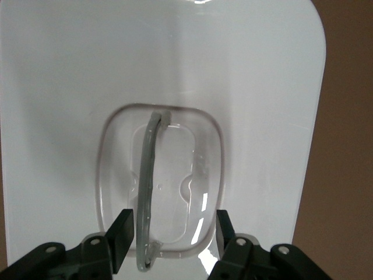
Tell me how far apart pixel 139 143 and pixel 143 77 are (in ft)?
0.157

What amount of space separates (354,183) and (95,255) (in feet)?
1.220

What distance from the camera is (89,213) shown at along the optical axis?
177mm

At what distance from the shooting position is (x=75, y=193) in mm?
172

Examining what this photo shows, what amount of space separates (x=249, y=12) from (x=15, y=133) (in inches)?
7.23

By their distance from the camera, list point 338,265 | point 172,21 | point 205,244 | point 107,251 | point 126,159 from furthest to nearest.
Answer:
point 338,265, point 205,244, point 126,159, point 172,21, point 107,251

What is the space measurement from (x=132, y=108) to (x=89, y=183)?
67 millimetres

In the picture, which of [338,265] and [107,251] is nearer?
[107,251]

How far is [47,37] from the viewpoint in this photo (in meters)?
0.146

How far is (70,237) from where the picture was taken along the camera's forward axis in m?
0.179

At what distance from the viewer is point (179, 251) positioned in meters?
0.192

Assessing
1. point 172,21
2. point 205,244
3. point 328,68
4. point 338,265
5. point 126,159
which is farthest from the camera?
point 338,265

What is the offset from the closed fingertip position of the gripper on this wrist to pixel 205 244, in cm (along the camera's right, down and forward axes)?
(2.4, 2.5, 2.8)

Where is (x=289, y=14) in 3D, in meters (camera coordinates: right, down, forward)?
(0.071, -0.090, 0.157)

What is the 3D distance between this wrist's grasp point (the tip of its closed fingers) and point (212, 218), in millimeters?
39

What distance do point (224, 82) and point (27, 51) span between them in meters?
0.134

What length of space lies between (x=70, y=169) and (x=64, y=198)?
2.4cm

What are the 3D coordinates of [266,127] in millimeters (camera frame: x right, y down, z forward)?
(60, -12, 174)

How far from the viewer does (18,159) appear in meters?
0.163

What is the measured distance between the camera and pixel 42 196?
0.171 m

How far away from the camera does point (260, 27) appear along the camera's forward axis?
0.157 meters

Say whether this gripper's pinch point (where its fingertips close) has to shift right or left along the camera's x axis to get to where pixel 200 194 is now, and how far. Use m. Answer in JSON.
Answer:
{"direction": "right", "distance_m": 0.020}

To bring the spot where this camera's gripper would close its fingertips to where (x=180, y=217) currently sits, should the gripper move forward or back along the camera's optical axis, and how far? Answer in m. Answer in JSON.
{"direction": "forward", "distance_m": 0.021}

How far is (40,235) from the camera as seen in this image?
0.177 metres

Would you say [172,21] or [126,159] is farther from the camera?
[126,159]

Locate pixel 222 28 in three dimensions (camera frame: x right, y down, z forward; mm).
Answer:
(23, -79, 155)

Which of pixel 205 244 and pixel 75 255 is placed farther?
pixel 205 244
